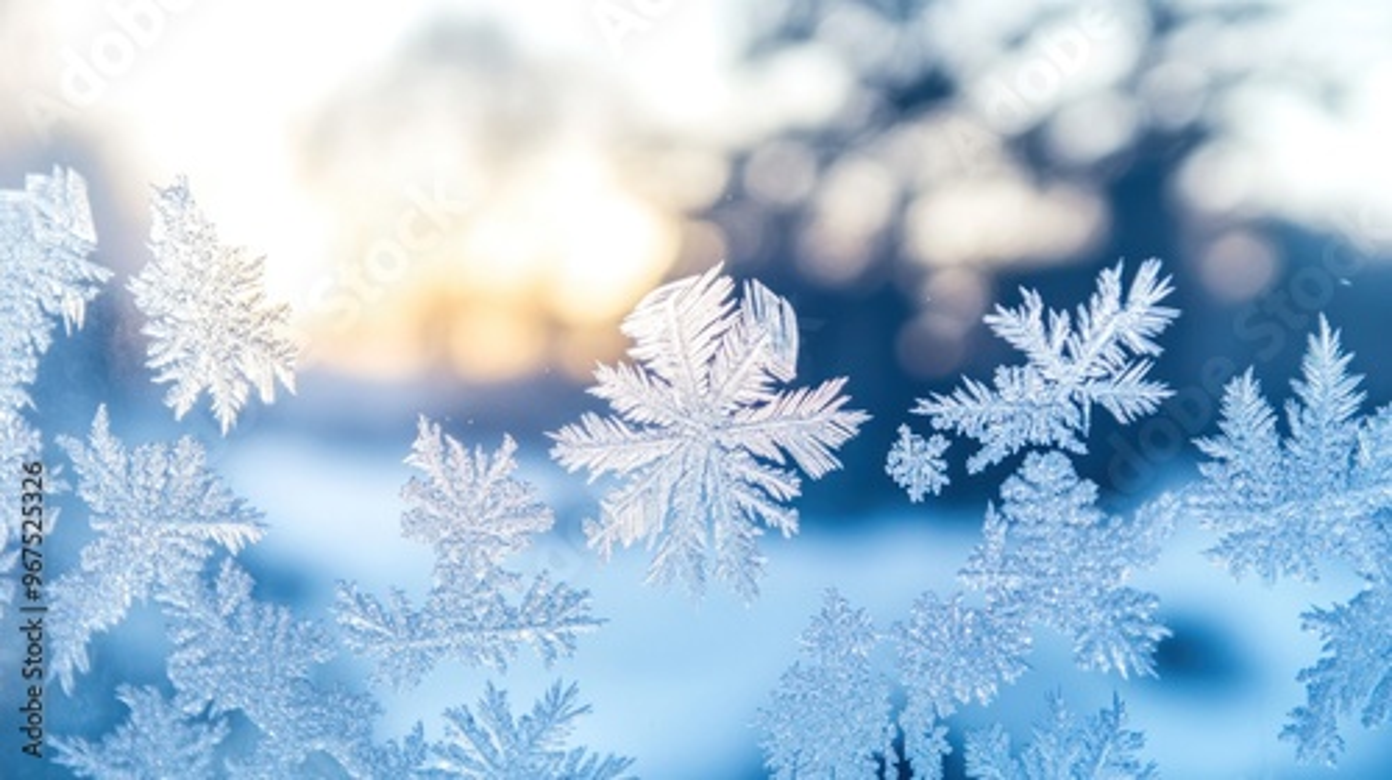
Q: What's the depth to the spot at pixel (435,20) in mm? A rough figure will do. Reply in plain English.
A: 147mm from the camera.
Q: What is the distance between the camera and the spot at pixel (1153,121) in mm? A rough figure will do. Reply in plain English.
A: Looks like 147mm.
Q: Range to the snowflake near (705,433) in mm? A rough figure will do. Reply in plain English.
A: The snowflake near (705,433) sits about 149mm away.
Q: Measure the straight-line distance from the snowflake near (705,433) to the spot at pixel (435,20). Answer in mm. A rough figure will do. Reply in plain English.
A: About 38mm, straight-line.
